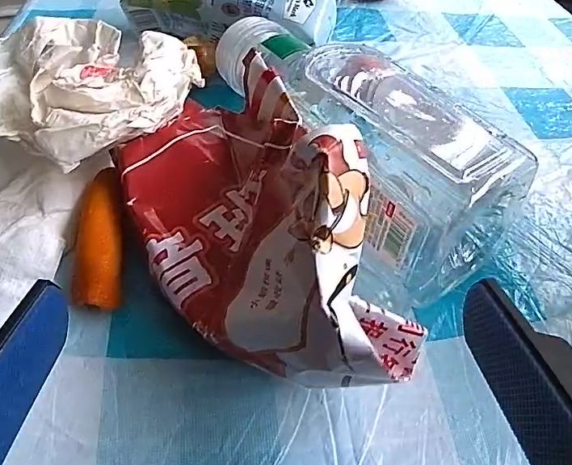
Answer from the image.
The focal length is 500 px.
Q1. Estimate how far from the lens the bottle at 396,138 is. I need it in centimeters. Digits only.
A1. 15.9

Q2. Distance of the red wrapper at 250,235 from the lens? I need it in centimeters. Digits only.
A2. 15.5

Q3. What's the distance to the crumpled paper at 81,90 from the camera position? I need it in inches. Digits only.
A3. 6.9

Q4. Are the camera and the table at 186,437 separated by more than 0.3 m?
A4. No

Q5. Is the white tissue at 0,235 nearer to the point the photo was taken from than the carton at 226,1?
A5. Yes

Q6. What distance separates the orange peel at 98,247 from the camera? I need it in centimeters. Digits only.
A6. 16.6

